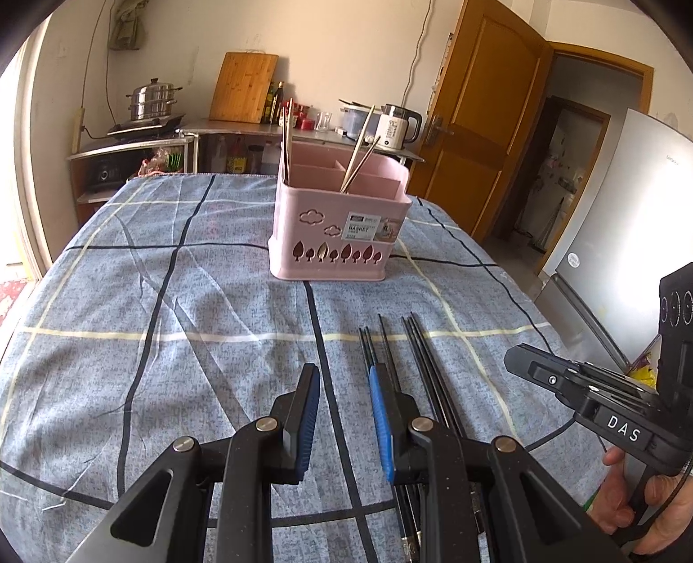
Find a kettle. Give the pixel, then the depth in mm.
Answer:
(398,127), 1183 mm

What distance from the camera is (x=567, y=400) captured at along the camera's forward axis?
0.105 meters

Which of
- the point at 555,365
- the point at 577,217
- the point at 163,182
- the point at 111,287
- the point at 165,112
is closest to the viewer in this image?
the point at 555,365

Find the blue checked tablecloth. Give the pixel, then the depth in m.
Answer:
(171, 327), 0.218 m

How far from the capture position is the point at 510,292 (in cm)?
41.9

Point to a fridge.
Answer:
[643,219]

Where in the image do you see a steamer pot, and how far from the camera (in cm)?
(153, 102), 87.7 cm

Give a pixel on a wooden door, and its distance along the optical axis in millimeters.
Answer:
(481, 120), 1306 millimeters

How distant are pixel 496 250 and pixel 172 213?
2959 mm

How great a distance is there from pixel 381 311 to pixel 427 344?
0.211ft

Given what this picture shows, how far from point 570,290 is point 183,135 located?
1.704 metres

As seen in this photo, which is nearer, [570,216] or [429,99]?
[429,99]

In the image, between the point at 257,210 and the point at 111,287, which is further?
the point at 257,210

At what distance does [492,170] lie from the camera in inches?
61.11

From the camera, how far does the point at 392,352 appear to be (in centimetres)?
26.5

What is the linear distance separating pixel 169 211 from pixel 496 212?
200.8 centimetres

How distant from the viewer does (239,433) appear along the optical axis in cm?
7.0

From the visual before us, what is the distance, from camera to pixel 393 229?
318mm

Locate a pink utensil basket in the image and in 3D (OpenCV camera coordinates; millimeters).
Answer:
[333, 237], at (-15, -49, 306)

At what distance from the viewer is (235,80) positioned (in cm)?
114.8

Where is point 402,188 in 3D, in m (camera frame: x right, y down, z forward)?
(0.069, -0.117, 0.327)

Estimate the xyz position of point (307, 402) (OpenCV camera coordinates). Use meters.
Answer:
(-0.014, 0.043, 0.091)

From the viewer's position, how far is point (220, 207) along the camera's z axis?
420 mm
